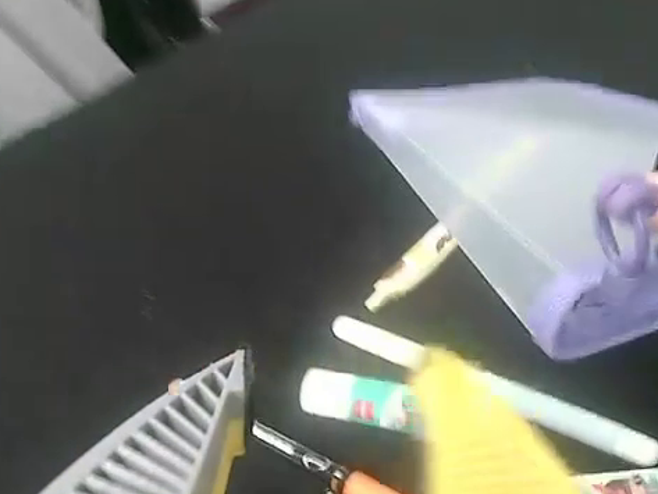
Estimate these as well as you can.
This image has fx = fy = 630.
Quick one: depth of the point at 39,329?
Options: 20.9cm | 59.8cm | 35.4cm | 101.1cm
35.4cm
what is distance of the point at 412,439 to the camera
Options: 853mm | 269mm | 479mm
269mm
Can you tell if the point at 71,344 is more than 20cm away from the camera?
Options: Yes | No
Yes
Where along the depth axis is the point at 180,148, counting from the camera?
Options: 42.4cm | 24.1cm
42.4cm
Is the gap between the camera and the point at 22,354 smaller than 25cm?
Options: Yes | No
No
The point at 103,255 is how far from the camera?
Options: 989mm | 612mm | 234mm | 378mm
378mm
